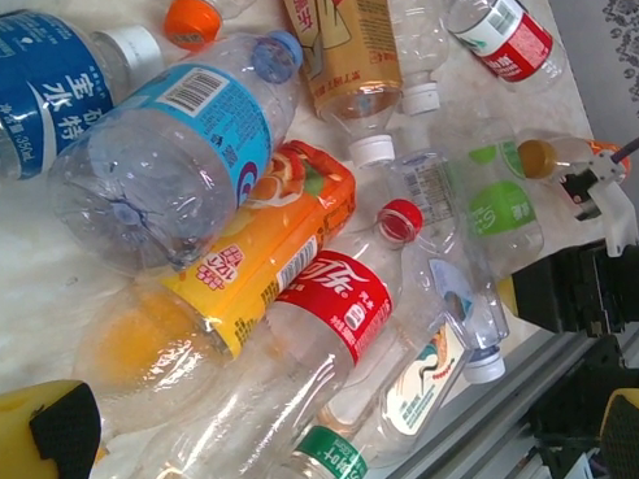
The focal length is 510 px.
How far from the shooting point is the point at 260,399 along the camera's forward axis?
0.981 feet

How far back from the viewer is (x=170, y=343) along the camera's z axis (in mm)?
232

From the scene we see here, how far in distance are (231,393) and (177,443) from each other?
3.8cm

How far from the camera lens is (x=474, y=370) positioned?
1.251 ft

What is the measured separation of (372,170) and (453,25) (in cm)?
19.8

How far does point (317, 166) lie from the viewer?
0.963ft

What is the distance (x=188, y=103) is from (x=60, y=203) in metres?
0.066

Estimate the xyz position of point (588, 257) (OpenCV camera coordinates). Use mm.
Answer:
(189, 13, 348)

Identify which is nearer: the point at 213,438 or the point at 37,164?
the point at 37,164

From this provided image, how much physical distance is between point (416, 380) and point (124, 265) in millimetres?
180

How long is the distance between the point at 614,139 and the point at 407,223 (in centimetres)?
54.2

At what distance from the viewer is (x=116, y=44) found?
24.8cm

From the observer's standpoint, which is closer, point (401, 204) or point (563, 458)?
point (401, 204)

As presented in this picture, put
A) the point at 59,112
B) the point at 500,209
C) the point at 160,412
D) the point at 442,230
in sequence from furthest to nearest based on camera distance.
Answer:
the point at 500,209
the point at 442,230
the point at 160,412
the point at 59,112

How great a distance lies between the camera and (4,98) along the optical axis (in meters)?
0.200

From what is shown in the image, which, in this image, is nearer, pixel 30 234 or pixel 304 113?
pixel 30 234

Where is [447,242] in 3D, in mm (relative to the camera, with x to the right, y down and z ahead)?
(94, 2, 371)

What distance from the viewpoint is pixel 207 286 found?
238 millimetres

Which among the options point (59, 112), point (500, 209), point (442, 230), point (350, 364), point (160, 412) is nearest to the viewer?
point (59, 112)

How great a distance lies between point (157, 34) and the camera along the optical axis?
12.32 inches

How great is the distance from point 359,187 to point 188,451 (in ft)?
0.702

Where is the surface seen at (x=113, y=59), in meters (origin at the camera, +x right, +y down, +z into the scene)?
(-0.099, -0.087, 0.247)

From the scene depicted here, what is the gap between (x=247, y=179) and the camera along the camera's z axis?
239 mm
